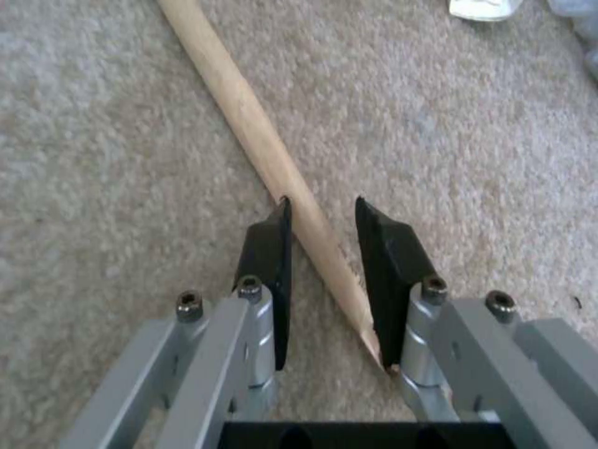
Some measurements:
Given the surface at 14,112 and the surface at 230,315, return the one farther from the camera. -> surface at 14,112
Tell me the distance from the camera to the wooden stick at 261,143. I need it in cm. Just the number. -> 13.6
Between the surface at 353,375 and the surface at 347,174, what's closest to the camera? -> surface at 353,375
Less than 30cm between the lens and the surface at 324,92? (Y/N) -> Y
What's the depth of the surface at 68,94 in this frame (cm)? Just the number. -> 13.2
